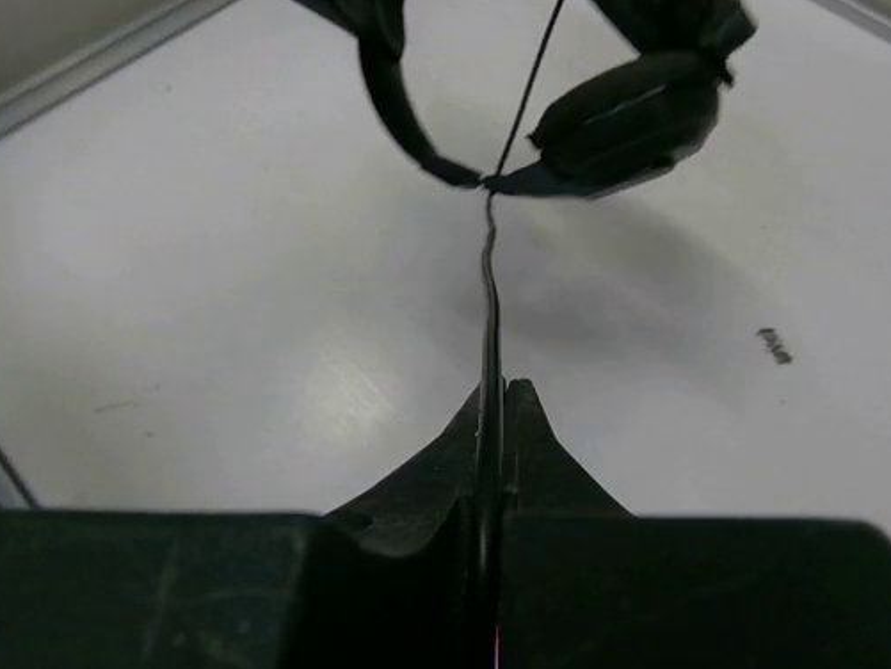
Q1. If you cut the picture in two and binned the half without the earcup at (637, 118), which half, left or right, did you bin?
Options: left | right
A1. left

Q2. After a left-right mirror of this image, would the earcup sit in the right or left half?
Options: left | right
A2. left

